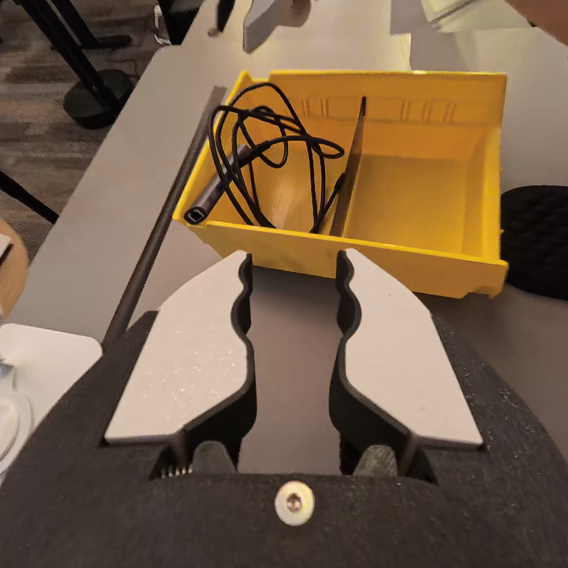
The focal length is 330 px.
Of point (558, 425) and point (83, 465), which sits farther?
point (558, 425)

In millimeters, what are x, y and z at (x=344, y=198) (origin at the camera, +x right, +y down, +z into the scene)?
(63, -88, 326)

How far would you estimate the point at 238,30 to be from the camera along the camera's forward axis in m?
0.644

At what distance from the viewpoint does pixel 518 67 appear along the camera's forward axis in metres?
0.434

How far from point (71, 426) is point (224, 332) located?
0.036 meters

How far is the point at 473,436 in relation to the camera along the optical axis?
62mm

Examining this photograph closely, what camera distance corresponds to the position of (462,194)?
1.199ft

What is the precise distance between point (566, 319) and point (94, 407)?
381 millimetres

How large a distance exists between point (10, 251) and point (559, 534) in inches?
13.58

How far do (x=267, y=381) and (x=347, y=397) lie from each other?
269 millimetres

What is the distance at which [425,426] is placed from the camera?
0.064 meters

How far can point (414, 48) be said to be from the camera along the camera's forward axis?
489 millimetres

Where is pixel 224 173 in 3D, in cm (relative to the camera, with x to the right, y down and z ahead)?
(-5.4, -10.3, 30.1)

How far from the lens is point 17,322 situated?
16.36 inches

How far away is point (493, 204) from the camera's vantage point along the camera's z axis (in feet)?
0.986

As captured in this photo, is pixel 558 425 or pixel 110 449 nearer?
pixel 110 449
